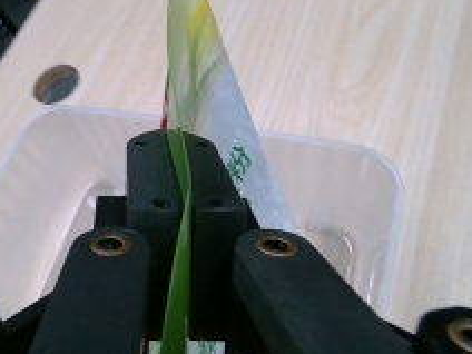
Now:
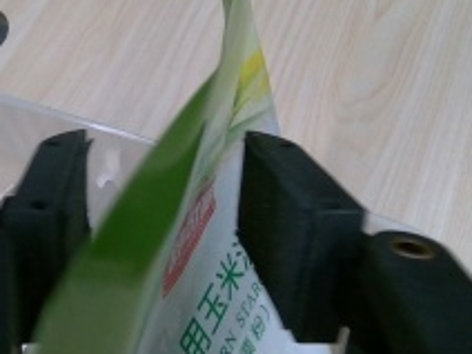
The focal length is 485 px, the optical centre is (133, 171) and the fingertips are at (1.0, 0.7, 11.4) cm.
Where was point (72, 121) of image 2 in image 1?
[148, 119]
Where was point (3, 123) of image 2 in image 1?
[84, 134]
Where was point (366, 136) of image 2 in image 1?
[359, 113]
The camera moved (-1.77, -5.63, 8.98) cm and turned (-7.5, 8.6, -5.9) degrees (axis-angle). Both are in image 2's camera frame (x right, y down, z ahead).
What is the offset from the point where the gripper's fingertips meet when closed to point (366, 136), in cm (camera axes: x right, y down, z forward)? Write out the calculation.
Match in image 1: (359, 113)
Lens distortion: small
Without the rotation = (359, 113) rotated by (7.5, -8.6, 5.9) degrees = (287, 72)
Disparity in x = 287 - 366 = -79 px
Pixels from centre = 287 - 133 = 154 px
Depth = (focal length * move right - pixels from centre * move ahead) / disparity = (485 * (-1.77) - 154 * 8.98) / (-79) = (-858.45 - 1382.92) / (-79) = -2241.37 / (-79) = 28.4 cm
Right of the camera = (x - centre x) * depth / focal length = (366 - 133) * 28.4 / 485 = 13.6 cm
Down from the camera = (y - centre y) * depth / focal length = (136 - 171) * 28.4 / 485 = -2.0 cm
From the fingertips = (right, down, depth) - fingertips = (13.6, -2.0, 28.4) - (1.0, 0.7, 11.4) = (12.6, -2.7, 17.0) cm
Between the fingers? no
